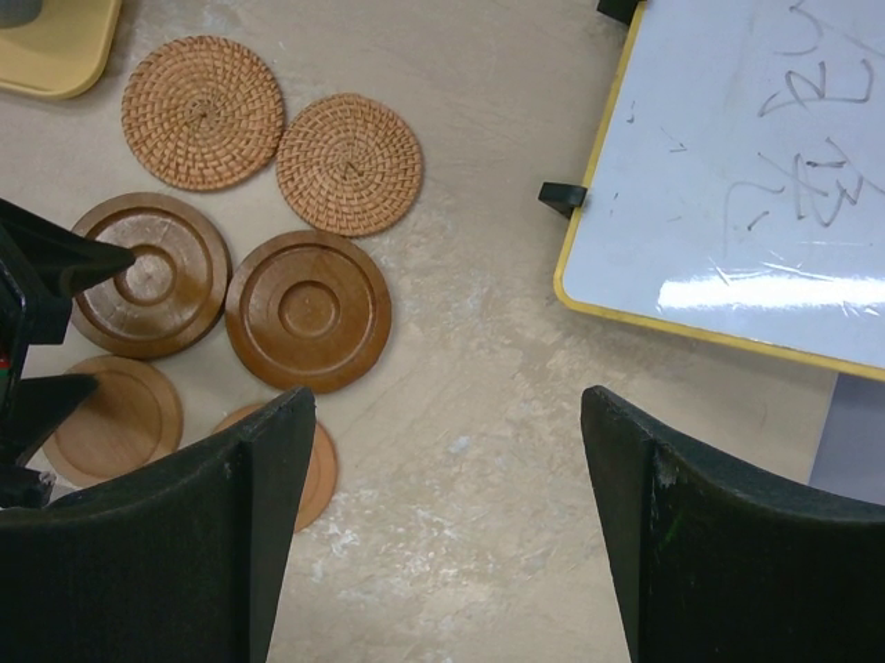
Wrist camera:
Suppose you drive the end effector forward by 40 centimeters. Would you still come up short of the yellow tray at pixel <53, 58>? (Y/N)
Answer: N
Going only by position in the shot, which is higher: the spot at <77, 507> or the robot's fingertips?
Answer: the robot's fingertips
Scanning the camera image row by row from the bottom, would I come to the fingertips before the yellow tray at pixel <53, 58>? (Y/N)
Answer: Y
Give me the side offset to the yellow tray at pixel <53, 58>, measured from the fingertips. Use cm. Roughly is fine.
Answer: left 27 centimeters
